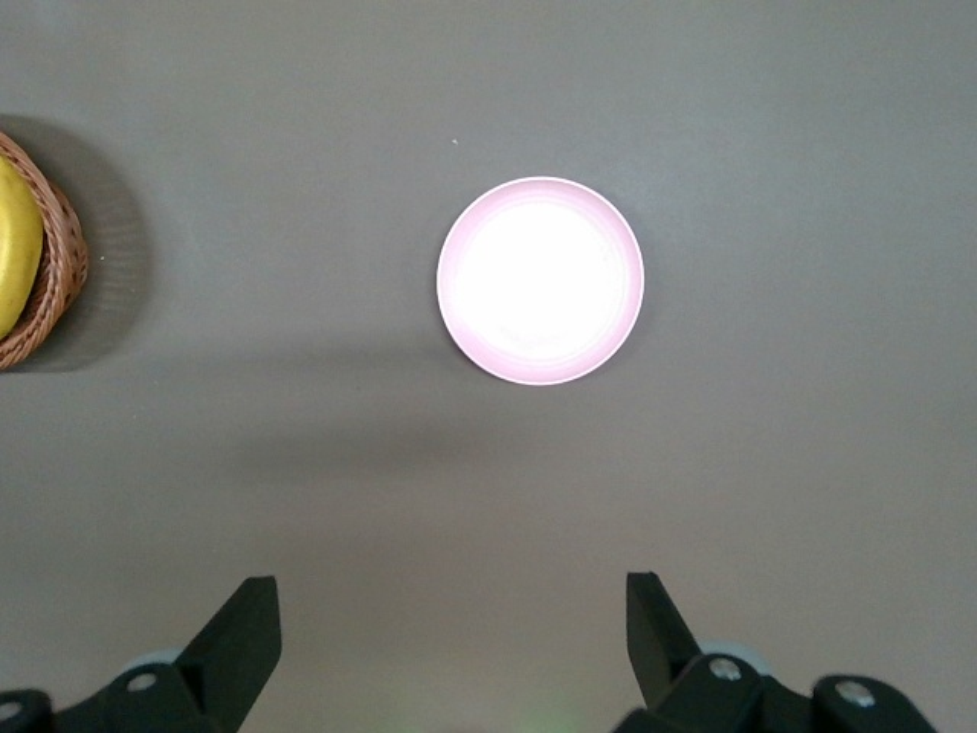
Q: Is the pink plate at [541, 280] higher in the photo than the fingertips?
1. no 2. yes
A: 2. yes
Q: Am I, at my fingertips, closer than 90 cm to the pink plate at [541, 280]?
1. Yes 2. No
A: 1. Yes
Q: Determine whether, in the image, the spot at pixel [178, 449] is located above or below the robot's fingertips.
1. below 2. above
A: 2. above
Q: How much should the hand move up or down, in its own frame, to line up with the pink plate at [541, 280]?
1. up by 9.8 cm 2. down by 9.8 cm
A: 1. up by 9.8 cm
